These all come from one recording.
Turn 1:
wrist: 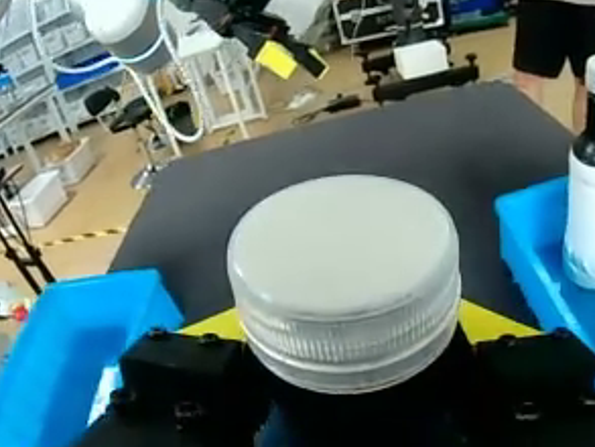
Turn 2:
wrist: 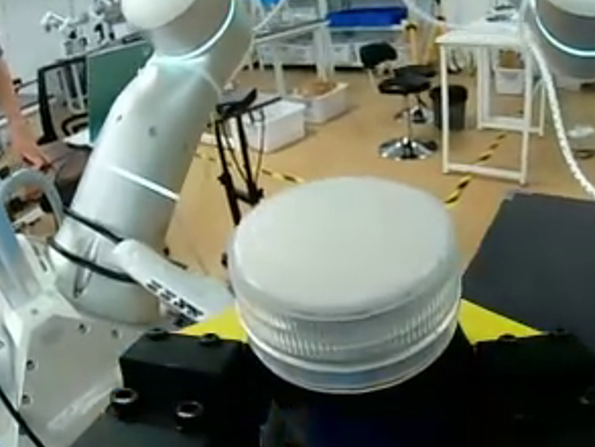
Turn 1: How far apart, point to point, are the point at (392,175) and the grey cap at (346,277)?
roughly 51.0cm
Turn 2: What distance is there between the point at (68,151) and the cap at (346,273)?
About 118.5cm.
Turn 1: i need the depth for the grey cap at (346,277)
Looks like 7.3cm.
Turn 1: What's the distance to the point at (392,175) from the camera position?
The point at (392,175) sits about 56.4cm away.
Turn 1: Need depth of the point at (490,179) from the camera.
It's roughly 49.1cm from the lens.
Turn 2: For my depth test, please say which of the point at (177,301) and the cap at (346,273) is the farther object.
The point at (177,301) is deeper.
